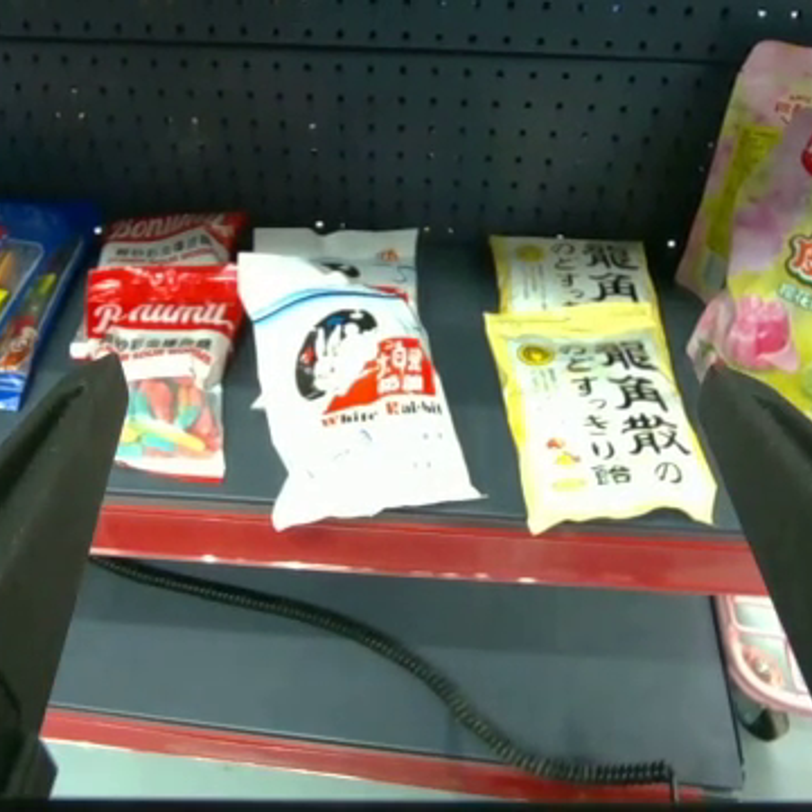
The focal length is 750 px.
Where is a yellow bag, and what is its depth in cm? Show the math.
Pixel: (612, 452)
Edges: (514, 436), (679, 400)
Size in the image = √((679 - 514)² + (436 - 400)²) = 169 px
True size ≈ 12.1 cm
Depth = focal length × true size / size in the image = 750 × 12.1 / 169 = 53.7 cm
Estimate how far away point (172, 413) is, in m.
0.52
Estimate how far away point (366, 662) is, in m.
0.82
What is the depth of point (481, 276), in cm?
62.7
